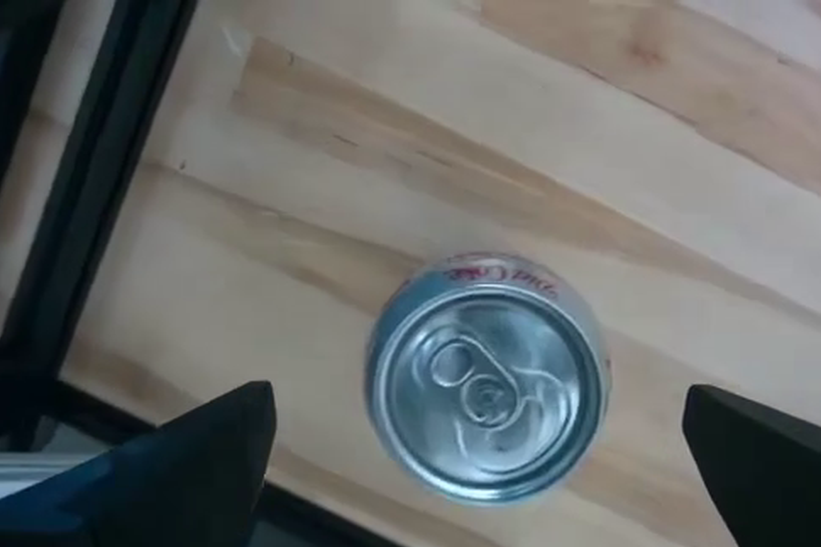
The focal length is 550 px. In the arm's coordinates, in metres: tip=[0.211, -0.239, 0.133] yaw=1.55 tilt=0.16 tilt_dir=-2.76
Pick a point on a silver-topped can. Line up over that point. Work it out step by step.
Silver-topped can: at (488, 376)
Where the gripper would land: (480, 375)
Gap right in the picture ~ 0.002 m
Gap up in the picture ~ -0.001 m
Picture right, in the arm's axes = (cos(yaw), sin(yaw)) = (cos(1.55), sin(1.55)) = (0.021, 1.000)
Picture up, in the arm's axes = (-sin(yaw), cos(yaw)) = (-1.000, 0.021)
Move = gap right * picture right + gap up * picture up = 0.002 * (0.021, 1.000) + (-0.001) * (-1.000, 0.021) = (0.001, 0.002) m
Target = tip + move = (0.211, -0.239) + (0.001, 0.002) = (0.212, -0.237) m
Distance to move = sqrt(0.001**2 + 0.002**2) = 0.002 m
Lined up already (within 0.02 m)? 0.002 < 0.02, so yes
